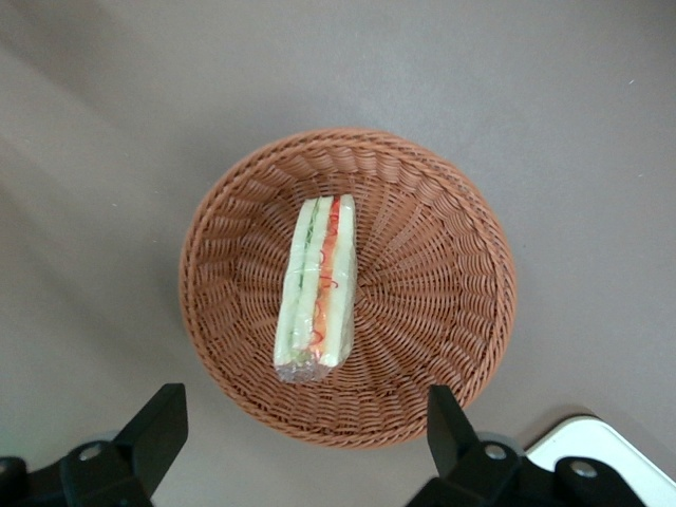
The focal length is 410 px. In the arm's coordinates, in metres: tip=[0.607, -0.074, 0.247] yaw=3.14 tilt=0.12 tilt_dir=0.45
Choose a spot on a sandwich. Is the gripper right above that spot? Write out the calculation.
Sandwich: at (317, 286)
Spot straight below the gripper: (344, 284)
Gap right in the picture ≈ -0.021 m
Gap up in the picture ≈ -0.001 m
Picture right, in the arm's axes = (cos(yaw), sin(yaw)) = (cos(3.14), sin(3.14)) = (-1.000, 0.002)
Picture up, in the arm's axes = (-sin(yaw), cos(yaw)) = (-0.002, -1.000)
Move = gap right * picture right + gap up * picture up = -0.021 * (-1.000, 0.002) + (-0.001) * (-0.002, -1.000) = (0.021, 0.001) m
Goal = tip + move = (0.607, -0.074) + (0.021, 0.001) = (0.628, -0.073) m
Length of the move = sqrt(0.021^2 + 0.001^2) = 0.021 m
Lined up (within 0.02 m)? 0.021 >= 0.02, so no
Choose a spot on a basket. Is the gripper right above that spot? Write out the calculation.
Basket: at (443, 317)
Spot straight below the gripper: (344, 284)
Gap right in the picture ≈ 0.086 m
Gap up in the picture ≈ -0.053 m
Picture right, in the arm's axes = (cos(yaw), sin(yaw)) = (cos(3.14), sin(3.14)) = (-1.000, 0.002)
Picture up, in the arm's axes = (-sin(yaw), cos(yaw)) = (-0.002, -1.000)
Move = gap right * picture right + gap up * picture up = 0.086 * (-1.000, 0.002) + (-0.053) * (-0.002, -1.000) = (-0.086, 0.053) m
Goal = tip + move = (0.607, -0.074) + (-0.086, 0.053) = (0.521, -0.021) m
Length of the move = sqrt((-0.086)^2 + 0.053^2) = 0.101 m
Lined up (within 0.02 m)? 0.101 >= 0.02, so no
